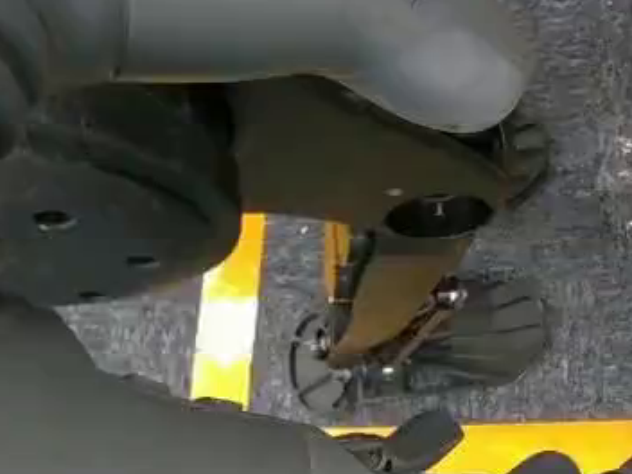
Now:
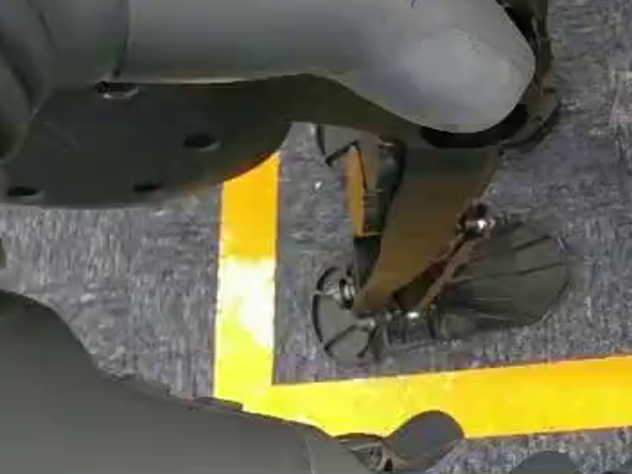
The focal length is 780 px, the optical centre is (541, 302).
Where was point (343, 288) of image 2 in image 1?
[320, 339]
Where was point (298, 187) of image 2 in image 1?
[285, 230]
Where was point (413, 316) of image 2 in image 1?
[388, 371]
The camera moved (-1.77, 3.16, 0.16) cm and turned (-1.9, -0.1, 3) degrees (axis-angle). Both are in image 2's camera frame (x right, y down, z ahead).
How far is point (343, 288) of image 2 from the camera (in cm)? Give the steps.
Match in image 1: (320, 339)
Lens distortion: small
Without the rotation = (320, 339) rotated by (1.9, 0.1, -3) degrees = (323, 325)
Parallax in y = 325 - 288 = 37 px
Pixels from centre = 325 - 302 = 23 px
Depth = (focal length × move down - pixels from centre × move ahead) / parallax = (780 × 3.16 - 23 × 0.16) / 37 = (2464.8 - 3.68) / 37 = 2461.12 / 37 = 66.5 cm
